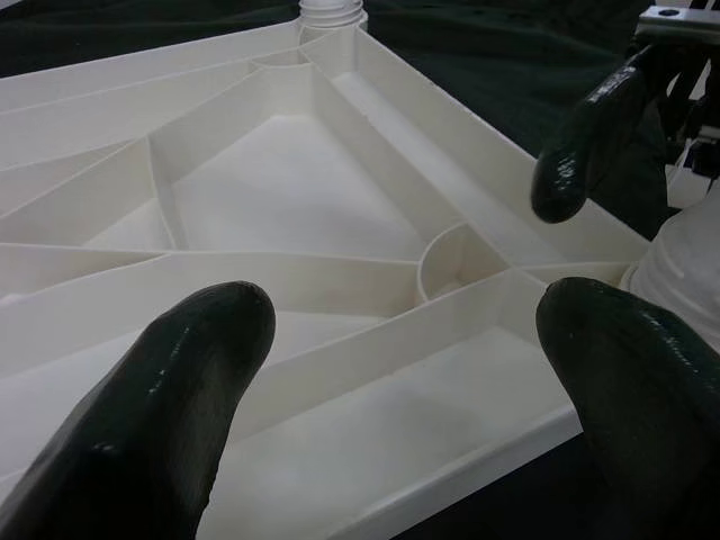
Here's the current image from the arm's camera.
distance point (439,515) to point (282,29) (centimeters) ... 31.8
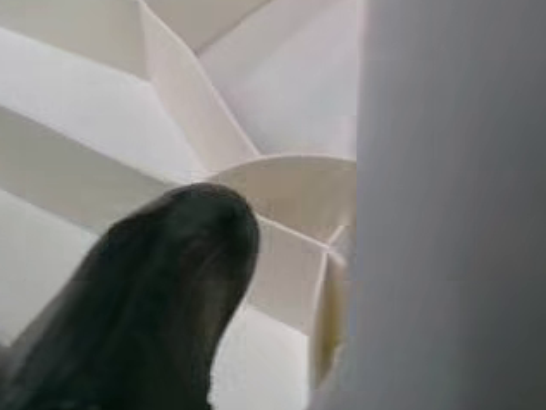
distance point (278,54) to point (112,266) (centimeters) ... 16.5
